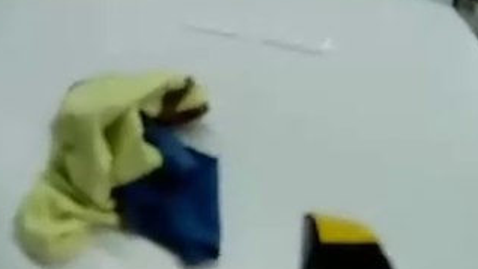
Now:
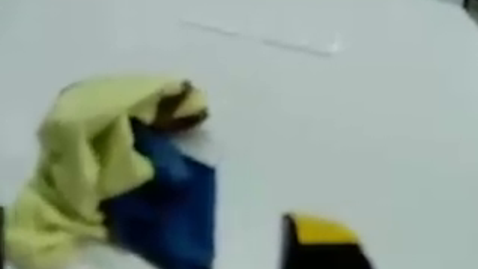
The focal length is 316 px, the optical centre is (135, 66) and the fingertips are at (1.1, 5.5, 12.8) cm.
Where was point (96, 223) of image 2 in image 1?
[109, 210]
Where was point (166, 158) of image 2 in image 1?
[171, 148]
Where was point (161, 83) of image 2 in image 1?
[166, 78]
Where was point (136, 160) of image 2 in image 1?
[145, 149]
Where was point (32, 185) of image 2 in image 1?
[44, 177]
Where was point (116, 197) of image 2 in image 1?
[127, 184]
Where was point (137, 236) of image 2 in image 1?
[149, 222]
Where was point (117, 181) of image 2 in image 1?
[129, 169]
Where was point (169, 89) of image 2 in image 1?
[173, 83]
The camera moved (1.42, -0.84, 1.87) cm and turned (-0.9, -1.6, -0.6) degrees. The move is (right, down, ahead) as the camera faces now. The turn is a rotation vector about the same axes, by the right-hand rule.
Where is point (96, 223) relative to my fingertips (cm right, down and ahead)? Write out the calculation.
In image 1: (109, 210)
Lens distortion: large, but it has little effect on this depth
With the camera's turn undone = (109, 210) rotated by (0.9, 1.6, 0.6) degrees = (117, 204)
Parallax in x = 117 - 96 = 21 px
Pixels from centre = 117 - 135 = -18 px
Depth = (focal length * move right - pixels from centre * move ahead) / parallax = (316 * 1.42 - (-18) * 1.87) / 21 = (448.72 - (-33.66)) / 21 = 482.38 / 21 = 23.0 cm
Right of the camera: about -3.1 cm
Down from the camera: about 12.6 cm
From the fingertips = (right, down, depth) - fingertips = (-3.1, 12.6, 23.0) - (1.1, 5.5, 12.8) = (-4.2, 7.1, 10.2) cm
Between the fingers? no
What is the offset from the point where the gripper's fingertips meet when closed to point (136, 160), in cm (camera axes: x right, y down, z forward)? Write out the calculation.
In image 1: (145, 149)
Lens distortion: small
With the camera's turn undone = (145, 149) rotated by (0.9, 1.6, 0.6) degrees = (153, 144)
Parallax in x = 153 - 136 = 17 px
Pixels from centre = 153 - 135 = 18 px
Depth = (focal length * move right - pixels from centre * move ahead) / parallax = (316 * 1.42 - 18 * 1.87) / 17 = (448.72 - 33.66) / 17 = 415.06 / 17 = 24.4 cm
Right of the camera: about 0.0 cm
Down from the camera: about 7.4 cm
From the fingertips = (right, down, depth) - fingertips = (0.0, 7.4, 24.4) - (1.1, 5.5, 12.8) = (-1.1, 1.9, 11.6) cm
Between the fingers? no
